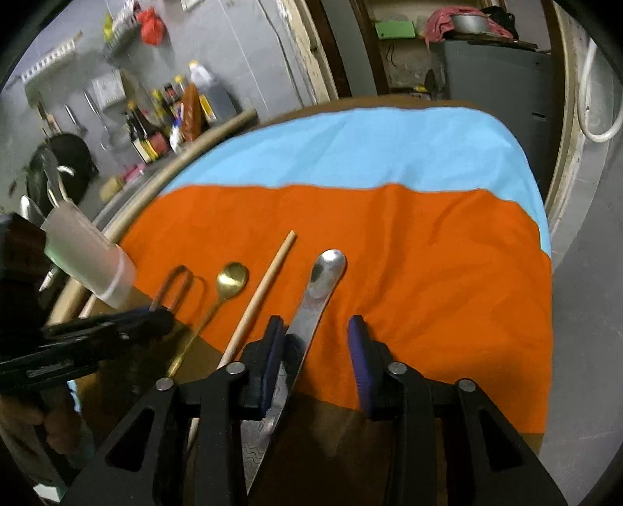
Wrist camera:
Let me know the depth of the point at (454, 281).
I'd estimate 11.5 centimeters.
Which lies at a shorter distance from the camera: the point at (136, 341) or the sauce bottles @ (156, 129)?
The point at (136, 341) is nearer.
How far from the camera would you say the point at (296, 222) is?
18.2 centimeters or so.
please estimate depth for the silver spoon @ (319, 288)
About 14.0 centimeters from the camera.
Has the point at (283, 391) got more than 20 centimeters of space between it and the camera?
no
